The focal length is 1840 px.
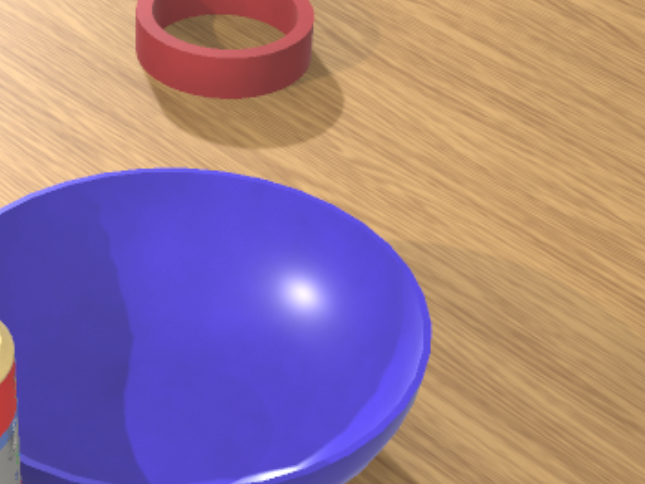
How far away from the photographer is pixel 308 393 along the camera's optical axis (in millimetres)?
748

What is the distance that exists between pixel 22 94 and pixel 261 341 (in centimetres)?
23.0

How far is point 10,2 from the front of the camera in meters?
0.996

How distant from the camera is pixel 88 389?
0.747 m

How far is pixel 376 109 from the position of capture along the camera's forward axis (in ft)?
3.073

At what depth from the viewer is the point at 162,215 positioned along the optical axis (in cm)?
78.0

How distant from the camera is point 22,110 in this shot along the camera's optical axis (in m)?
0.913

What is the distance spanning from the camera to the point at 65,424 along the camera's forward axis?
2.390ft

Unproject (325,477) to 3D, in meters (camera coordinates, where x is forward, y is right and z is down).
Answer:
(0.644, 0.001, 0.083)

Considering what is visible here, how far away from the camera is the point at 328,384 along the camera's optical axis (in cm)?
74.6

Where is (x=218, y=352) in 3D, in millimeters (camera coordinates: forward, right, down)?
(769, -43, 46)

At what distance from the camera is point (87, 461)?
71.4 cm

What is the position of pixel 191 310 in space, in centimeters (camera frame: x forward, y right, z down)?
(77.8, -5.5, 2.9)
